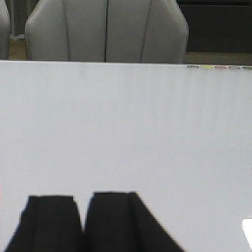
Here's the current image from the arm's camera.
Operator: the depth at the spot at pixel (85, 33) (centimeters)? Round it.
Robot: around 131cm
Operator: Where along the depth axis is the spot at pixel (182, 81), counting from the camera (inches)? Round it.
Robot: around 32in
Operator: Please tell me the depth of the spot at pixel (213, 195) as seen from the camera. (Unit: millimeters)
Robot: around 483mm
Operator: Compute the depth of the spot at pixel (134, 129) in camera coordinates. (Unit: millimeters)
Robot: around 620mm
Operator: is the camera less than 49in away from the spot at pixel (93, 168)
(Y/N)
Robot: Y
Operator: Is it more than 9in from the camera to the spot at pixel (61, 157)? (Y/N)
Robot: Y
